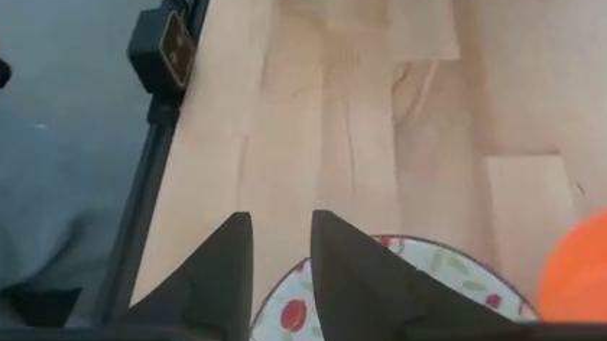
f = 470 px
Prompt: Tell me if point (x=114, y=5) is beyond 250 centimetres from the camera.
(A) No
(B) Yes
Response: (A)

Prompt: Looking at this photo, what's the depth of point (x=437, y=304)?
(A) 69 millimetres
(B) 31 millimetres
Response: (A)

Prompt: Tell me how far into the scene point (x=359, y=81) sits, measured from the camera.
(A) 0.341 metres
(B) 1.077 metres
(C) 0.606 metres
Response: (A)

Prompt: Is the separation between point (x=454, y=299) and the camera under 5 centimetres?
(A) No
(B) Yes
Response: (A)

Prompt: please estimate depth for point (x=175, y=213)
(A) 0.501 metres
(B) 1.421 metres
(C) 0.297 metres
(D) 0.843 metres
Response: (C)

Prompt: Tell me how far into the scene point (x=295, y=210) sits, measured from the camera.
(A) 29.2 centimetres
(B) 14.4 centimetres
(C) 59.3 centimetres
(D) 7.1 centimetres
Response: (A)

